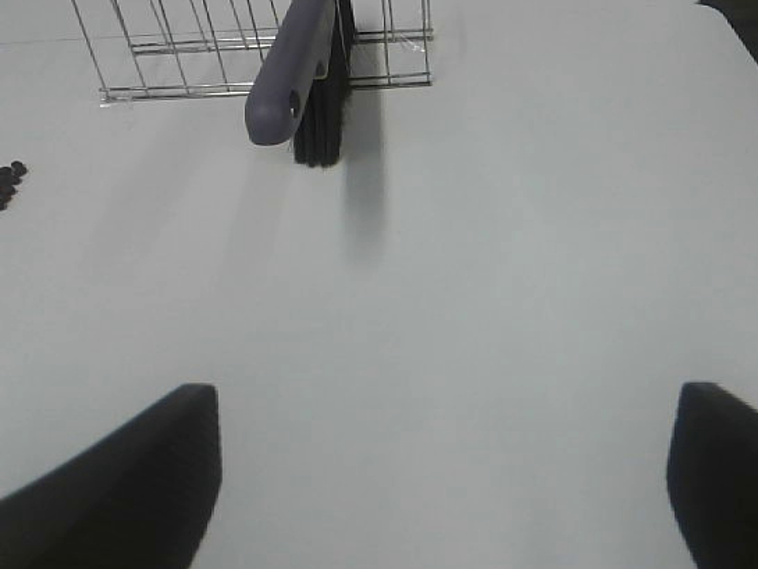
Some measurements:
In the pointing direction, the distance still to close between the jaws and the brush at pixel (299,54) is 364 mm.
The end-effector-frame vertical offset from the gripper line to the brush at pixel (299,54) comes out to 30 mm up.
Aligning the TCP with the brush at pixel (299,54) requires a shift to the left.
